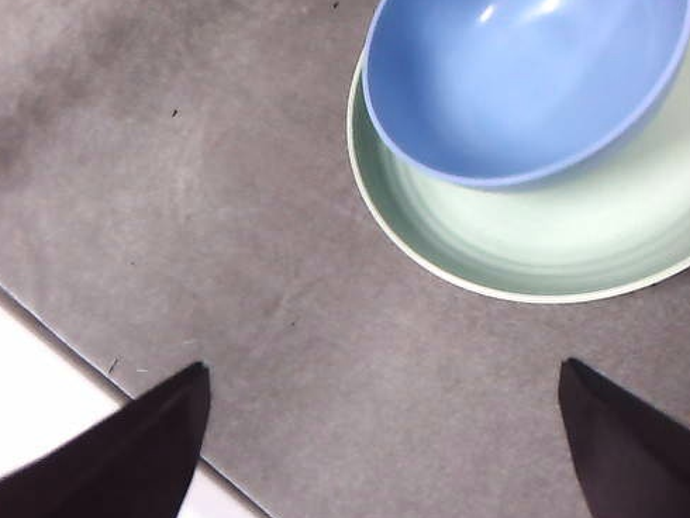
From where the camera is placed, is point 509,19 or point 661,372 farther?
point 509,19

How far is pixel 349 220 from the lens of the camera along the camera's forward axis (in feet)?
1.099

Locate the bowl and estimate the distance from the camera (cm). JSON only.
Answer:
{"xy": [527, 34], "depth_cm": 29.7}

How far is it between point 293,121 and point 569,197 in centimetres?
16.2

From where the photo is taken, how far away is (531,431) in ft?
0.888

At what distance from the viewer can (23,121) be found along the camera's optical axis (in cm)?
46.3

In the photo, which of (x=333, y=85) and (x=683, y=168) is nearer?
(x=683, y=168)

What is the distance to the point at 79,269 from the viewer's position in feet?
1.323

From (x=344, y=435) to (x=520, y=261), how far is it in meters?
0.117

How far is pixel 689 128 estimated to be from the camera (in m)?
0.273

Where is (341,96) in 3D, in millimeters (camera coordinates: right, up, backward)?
(-2, 92, -356)

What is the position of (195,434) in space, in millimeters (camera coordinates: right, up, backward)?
(-27, -31, -117)

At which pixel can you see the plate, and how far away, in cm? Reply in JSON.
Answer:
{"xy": [670, 203], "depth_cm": 26.8}

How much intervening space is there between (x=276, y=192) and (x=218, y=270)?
5.4cm

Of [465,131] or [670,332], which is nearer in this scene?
[670,332]

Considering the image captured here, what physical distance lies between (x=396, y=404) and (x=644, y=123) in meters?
0.163

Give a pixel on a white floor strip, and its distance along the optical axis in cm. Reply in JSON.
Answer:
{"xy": [7, 373], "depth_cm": 40.2}

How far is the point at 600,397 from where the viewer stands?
0.335 ft

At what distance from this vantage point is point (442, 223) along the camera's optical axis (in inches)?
12.23

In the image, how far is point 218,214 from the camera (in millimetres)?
370
